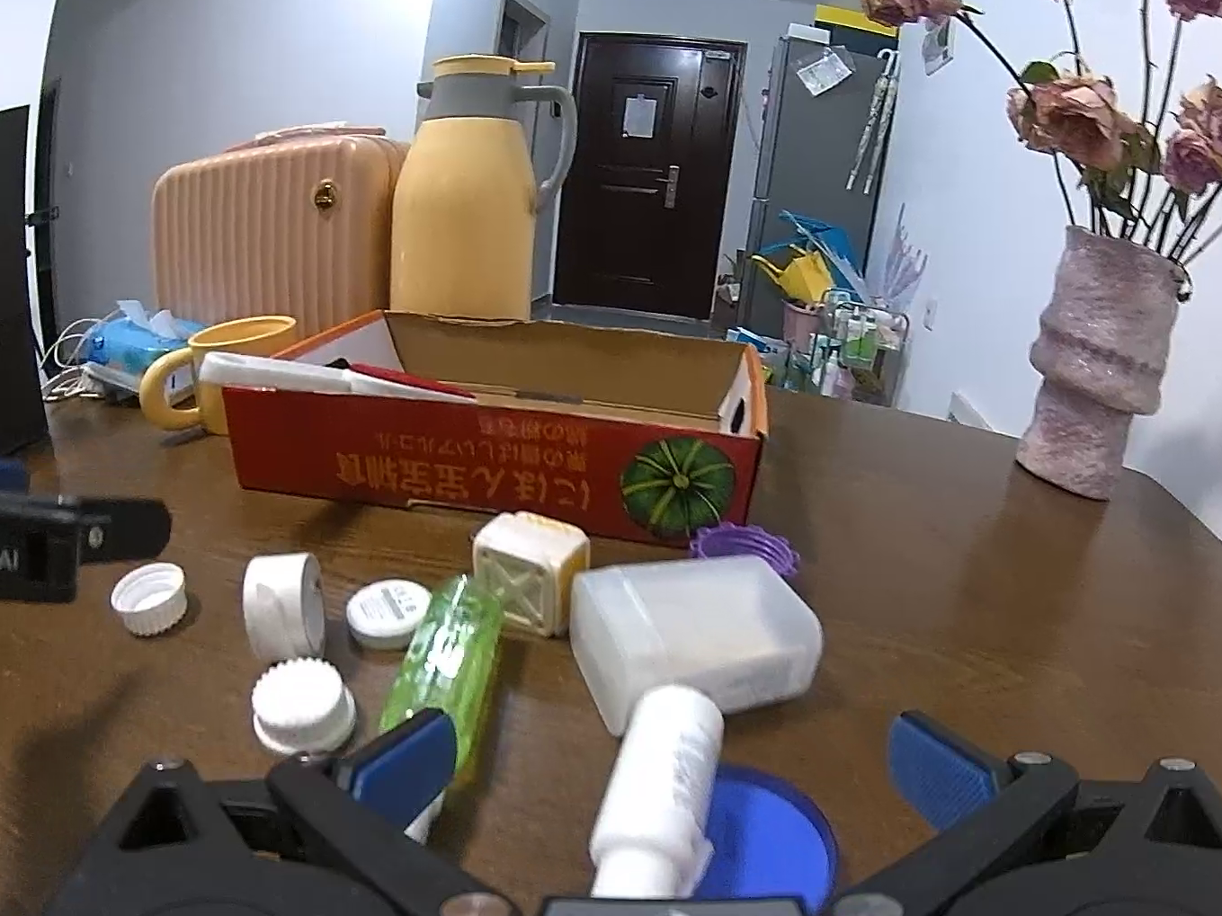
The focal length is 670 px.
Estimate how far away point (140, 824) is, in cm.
6.1
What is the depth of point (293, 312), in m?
0.551
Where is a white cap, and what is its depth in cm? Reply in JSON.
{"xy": [149, 598], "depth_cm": 24.2}
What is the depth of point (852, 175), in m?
2.586
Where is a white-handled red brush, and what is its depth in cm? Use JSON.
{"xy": [332, 379], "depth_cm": 34.7}
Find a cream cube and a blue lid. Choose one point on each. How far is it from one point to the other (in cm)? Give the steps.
Cream cube: at (530, 571), depth ≈ 27.3 cm
Blue lid: at (763, 836), depth ≈ 19.3 cm
Difference in the image plane ≈ 11.9 cm
Depth difference = 27.3 - 19.3 = 8.0 cm
Straight-line distance = √(difference in the image plane² + depth difference²) = √(11.9² + 8.0²) = 14.3 cm
